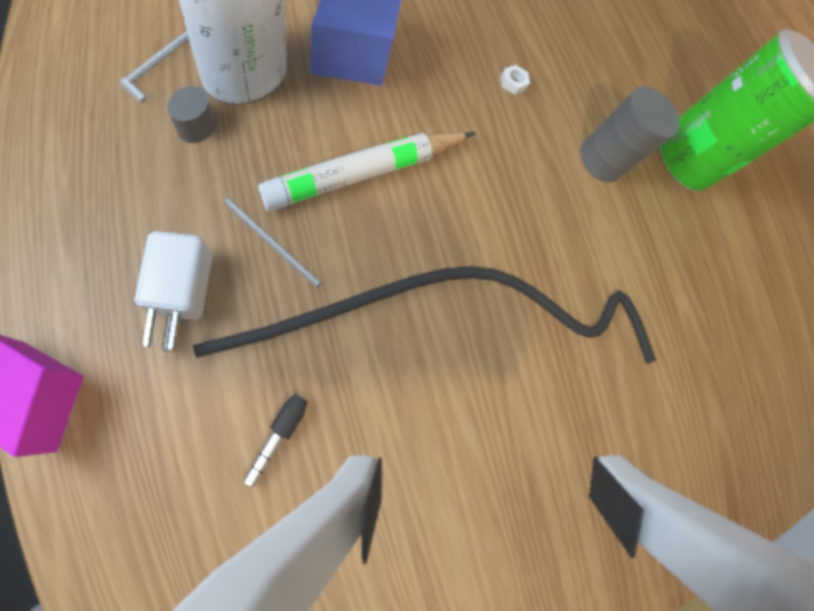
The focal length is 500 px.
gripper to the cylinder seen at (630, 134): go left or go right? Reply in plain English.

Relative to the gripper, the cylinder seen at (630, 134) is on the right.

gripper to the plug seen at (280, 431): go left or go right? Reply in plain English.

Relative to the gripper, the plug seen at (280, 431) is on the left.

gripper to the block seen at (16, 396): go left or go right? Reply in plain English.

Relative to the gripper, the block seen at (16, 396) is on the left.

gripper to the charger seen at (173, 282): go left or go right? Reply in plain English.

Relative to the gripper, the charger seen at (173, 282) is on the left.

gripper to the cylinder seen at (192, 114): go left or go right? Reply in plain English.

Relative to the gripper, the cylinder seen at (192, 114) is on the left.

